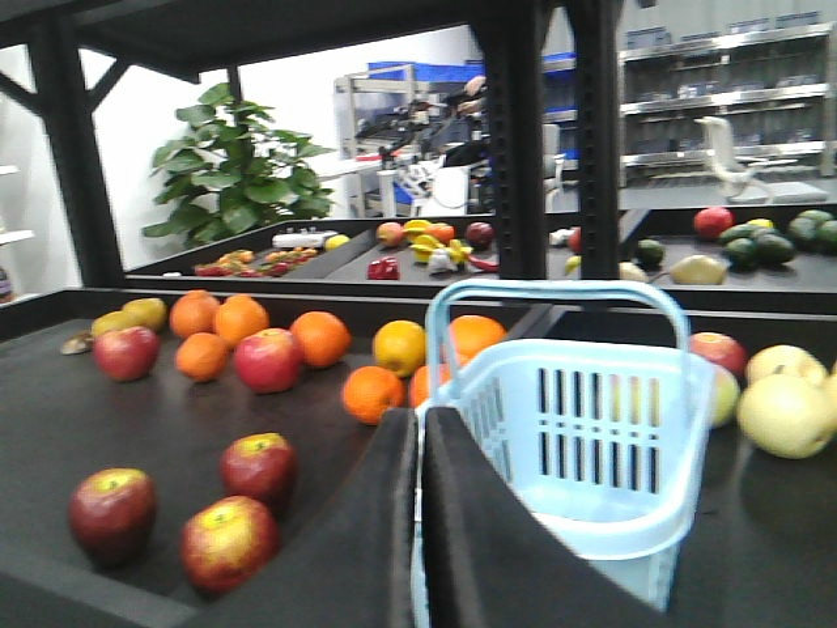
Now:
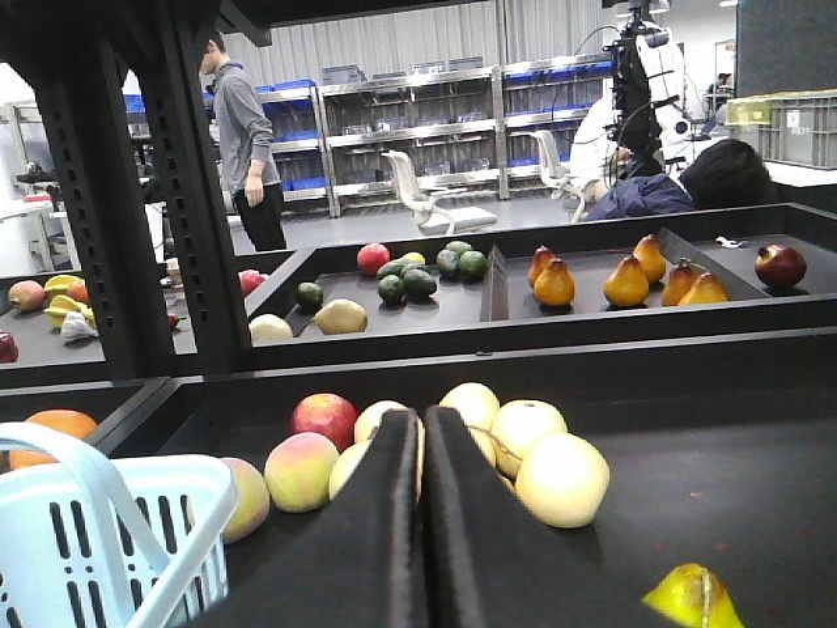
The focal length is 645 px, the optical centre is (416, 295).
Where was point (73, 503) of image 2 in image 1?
[558, 371]
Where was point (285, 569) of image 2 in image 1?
on the gripper
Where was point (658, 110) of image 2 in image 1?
out of view
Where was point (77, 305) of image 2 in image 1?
[437, 244]
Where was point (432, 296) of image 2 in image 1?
[787, 264]
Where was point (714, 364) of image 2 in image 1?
out of view
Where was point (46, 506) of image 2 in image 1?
[535, 370]
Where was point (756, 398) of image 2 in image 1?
out of view
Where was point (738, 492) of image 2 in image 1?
out of view
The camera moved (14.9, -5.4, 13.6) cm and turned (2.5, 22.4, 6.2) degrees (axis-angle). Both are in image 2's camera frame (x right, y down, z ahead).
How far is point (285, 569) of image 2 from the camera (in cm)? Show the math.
Same point in image 1: it moves with the camera, so can't triangulate
Estimated depth ≈ 6.8 cm
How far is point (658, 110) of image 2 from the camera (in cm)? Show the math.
Same point in image 1: out of view, so can't triangulate
Estimated depth ≈ 221.9 cm
